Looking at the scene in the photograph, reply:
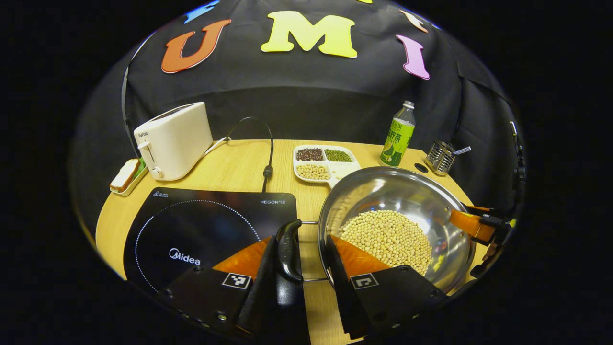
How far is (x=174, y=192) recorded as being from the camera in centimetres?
18.0

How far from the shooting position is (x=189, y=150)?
0.912 feet

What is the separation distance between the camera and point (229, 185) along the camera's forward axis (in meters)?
0.275

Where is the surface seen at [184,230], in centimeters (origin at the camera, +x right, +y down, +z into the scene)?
(-14.9, 7.7, 13.3)

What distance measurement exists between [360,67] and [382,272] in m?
0.656

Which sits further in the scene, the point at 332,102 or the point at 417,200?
the point at 332,102

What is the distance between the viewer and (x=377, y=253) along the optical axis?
0.545 feet

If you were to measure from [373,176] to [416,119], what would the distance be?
64.2 cm

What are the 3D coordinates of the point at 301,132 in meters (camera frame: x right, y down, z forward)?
(-0.013, -0.189, 0.561)

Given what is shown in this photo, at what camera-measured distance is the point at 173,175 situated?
0.239 meters

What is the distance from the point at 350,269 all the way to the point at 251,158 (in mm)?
342

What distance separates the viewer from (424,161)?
1.496 ft

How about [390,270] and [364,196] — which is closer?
[390,270]

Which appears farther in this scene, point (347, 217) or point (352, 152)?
point (352, 152)

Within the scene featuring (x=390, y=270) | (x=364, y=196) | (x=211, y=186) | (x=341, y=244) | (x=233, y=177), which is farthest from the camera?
(x=233, y=177)

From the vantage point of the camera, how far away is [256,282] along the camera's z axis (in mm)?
65

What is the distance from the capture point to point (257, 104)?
1.543 ft

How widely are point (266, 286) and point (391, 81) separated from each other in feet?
2.456

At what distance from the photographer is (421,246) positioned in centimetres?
16.7

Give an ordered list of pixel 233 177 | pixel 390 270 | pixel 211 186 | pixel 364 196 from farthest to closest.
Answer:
pixel 233 177 > pixel 211 186 > pixel 364 196 > pixel 390 270

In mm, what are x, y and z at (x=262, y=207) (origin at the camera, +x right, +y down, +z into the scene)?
(-55, 47, 187)

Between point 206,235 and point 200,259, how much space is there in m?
0.036

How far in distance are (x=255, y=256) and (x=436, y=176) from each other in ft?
1.857
